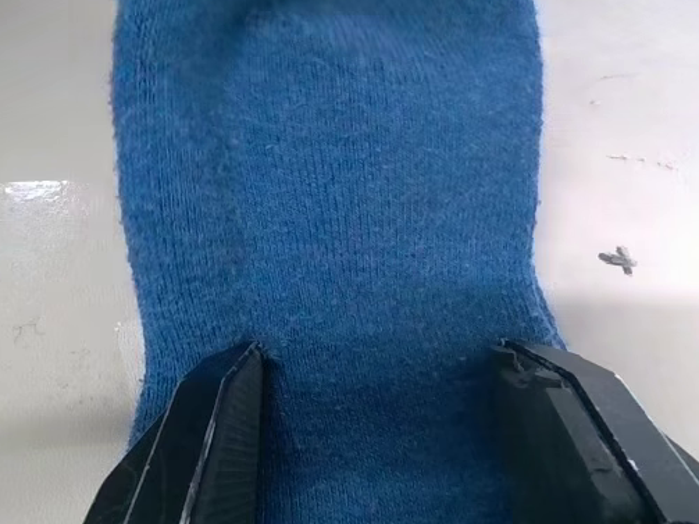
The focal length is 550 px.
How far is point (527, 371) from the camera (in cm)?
8.1
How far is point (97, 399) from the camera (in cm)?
9.9
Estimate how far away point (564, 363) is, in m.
0.08
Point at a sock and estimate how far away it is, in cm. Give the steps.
Pixel: (327, 129)
Edges: (141, 316), (538, 290)
Size in the image = sqrt((538 - 141)**2 + (316 - 290)**2) = 398 px
True size ~ 7.3 cm
Distance from the camera = focal length * true size / size in the image = 550 * 7.3 / 398 = 10.1 cm
